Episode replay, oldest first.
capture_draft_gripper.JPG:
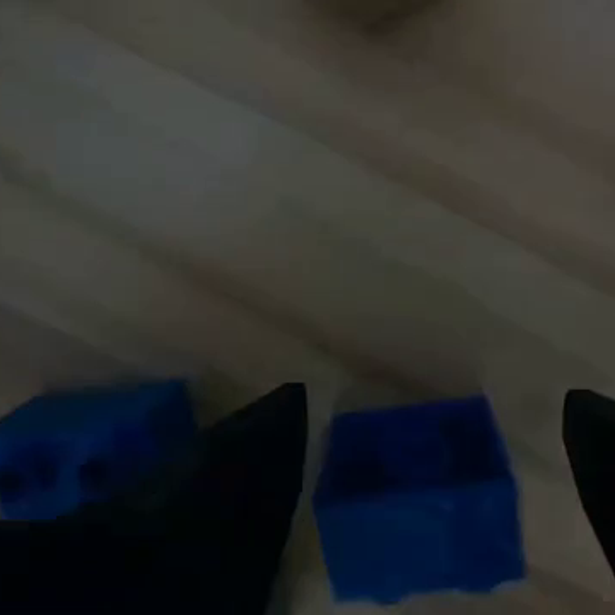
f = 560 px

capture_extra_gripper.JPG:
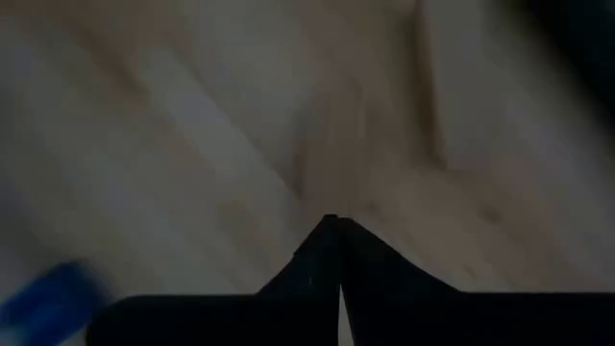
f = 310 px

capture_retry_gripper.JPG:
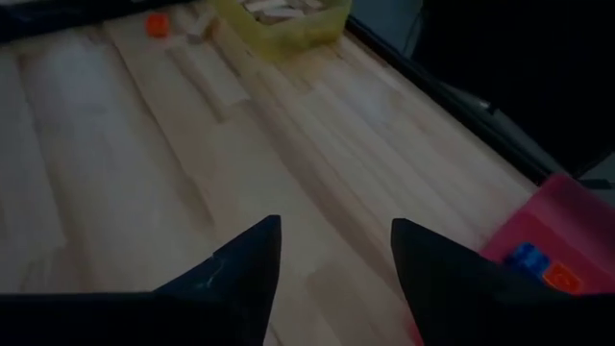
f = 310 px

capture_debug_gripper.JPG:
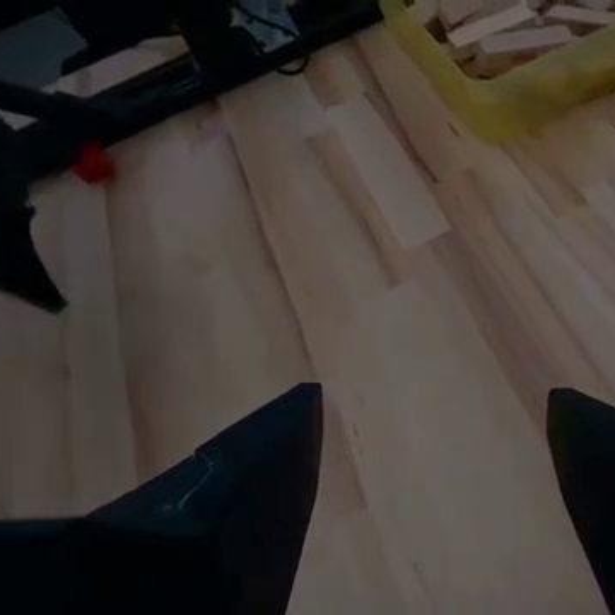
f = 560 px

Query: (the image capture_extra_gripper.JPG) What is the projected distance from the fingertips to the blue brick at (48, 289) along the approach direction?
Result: 0.024 m ahead.
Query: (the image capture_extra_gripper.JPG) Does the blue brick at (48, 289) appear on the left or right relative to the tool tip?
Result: For the blue brick at (48, 289), it's left.
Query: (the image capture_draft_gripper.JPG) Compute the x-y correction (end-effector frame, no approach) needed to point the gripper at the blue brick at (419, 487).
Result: It needs 0.006 m left and 0.001 m down.
